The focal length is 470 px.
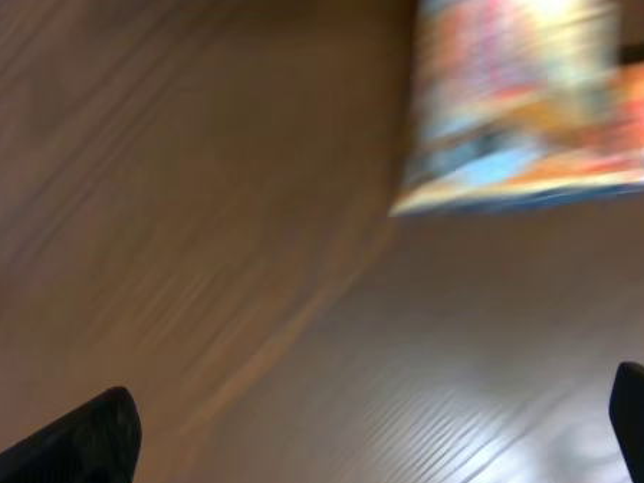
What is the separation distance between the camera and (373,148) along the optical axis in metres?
0.33

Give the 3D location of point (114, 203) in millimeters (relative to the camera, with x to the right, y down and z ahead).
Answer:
(-155, -29, 362)

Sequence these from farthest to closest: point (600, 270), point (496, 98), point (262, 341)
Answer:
point (262, 341) → point (600, 270) → point (496, 98)

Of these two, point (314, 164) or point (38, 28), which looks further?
point (38, 28)

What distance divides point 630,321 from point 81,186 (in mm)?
409

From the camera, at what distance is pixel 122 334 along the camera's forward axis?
1.206 feet

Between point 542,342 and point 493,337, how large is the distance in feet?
0.11

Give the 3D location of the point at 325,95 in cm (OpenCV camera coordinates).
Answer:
(0.3, -10.3, 33.1)

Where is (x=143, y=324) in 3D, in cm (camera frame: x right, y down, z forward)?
(-13.5, 6.3, 36.5)

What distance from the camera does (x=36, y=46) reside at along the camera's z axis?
365 millimetres

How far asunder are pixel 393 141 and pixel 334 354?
0.16 m

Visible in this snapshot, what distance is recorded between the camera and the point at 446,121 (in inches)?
10.74

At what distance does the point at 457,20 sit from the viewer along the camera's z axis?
287 millimetres

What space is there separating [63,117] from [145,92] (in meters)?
0.07

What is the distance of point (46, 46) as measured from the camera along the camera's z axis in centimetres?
36.4

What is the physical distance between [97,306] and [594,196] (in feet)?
1.22

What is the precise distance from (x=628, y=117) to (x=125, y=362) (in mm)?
394

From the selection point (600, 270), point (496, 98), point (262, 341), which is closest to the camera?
point (496, 98)

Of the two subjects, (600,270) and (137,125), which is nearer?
(600,270)

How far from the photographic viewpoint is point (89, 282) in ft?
1.21

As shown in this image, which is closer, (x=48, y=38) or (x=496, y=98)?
(x=496, y=98)

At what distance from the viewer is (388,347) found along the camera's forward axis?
13.10 inches

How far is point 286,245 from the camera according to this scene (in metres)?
0.34
